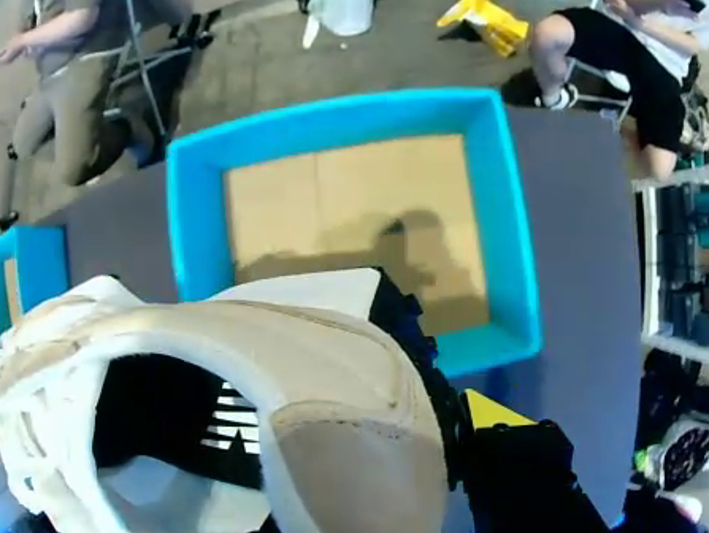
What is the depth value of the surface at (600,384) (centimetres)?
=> 45.1
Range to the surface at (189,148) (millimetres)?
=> 335
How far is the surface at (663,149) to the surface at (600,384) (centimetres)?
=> 87.1
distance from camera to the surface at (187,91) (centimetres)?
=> 125.8
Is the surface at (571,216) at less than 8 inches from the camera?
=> no
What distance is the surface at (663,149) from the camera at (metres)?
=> 0.693
